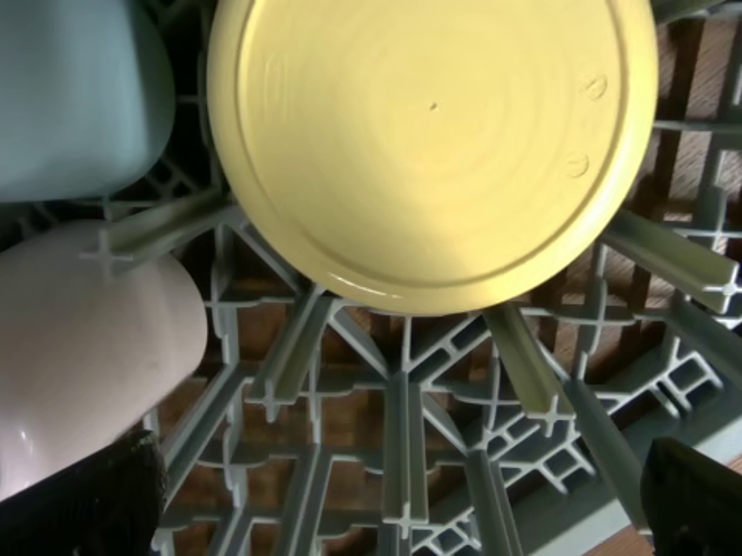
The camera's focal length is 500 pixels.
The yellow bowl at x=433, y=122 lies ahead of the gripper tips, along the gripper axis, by 4.0 cm.
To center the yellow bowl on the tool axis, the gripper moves 0.7 cm right and 5.6 cm up.
